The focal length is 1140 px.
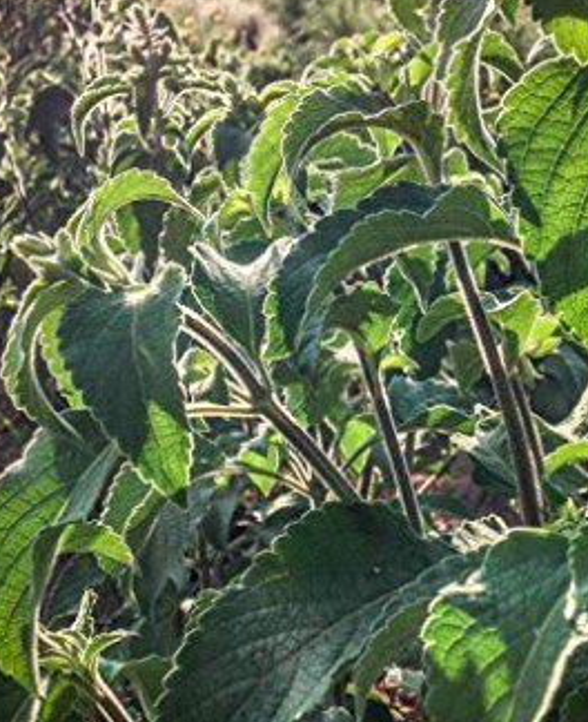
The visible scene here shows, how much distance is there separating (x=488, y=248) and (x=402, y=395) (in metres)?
0.38

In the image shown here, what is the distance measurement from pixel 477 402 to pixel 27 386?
3.05ft

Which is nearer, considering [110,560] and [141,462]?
[141,462]

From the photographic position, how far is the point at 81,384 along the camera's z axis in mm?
1058

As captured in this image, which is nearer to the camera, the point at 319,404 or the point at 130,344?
the point at 130,344

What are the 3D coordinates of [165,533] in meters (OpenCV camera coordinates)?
(-0.17, 0.23, 1.55)

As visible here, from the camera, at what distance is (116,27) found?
10.1ft

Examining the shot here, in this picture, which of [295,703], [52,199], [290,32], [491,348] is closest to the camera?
[295,703]

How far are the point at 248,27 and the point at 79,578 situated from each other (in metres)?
12.8

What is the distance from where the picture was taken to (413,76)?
1.63 metres

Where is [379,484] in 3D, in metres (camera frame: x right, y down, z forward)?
(0.16, 0.23, 2.08)

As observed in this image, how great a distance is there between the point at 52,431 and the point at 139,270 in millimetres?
246

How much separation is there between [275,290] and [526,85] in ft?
1.07

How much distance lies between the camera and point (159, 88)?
2908 millimetres

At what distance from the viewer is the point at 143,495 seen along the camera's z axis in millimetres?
1341

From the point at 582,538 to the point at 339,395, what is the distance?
0.83m

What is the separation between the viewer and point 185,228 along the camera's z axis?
1424 mm

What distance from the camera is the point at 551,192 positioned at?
92cm

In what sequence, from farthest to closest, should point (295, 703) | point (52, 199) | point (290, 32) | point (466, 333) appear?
1. point (290, 32)
2. point (52, 199)
3. point (466, 333)
4. point (295, 703)

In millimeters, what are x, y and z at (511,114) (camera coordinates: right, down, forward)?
(175, -198, 917)

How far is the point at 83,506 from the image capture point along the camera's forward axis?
1130 millimetres

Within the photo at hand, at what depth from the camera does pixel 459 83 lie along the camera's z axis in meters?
1.03
